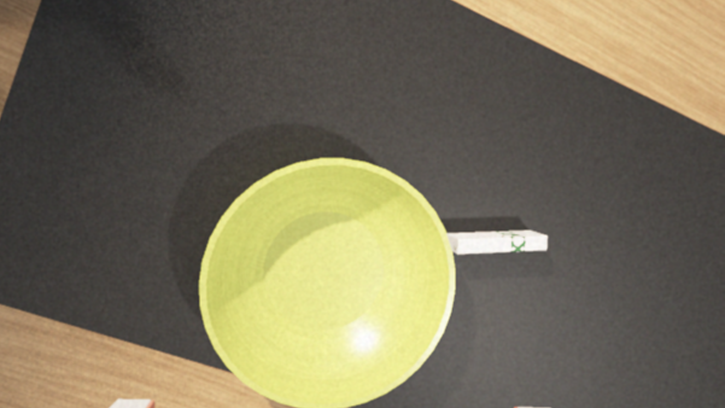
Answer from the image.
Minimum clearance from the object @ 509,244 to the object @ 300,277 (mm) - 15 mm
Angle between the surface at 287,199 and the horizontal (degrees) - 44°
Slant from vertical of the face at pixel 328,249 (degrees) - 90°
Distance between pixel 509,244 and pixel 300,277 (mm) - 119 mm
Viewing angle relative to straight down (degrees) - 14°
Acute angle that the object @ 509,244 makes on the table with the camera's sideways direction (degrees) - 0°
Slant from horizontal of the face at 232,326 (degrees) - 56°
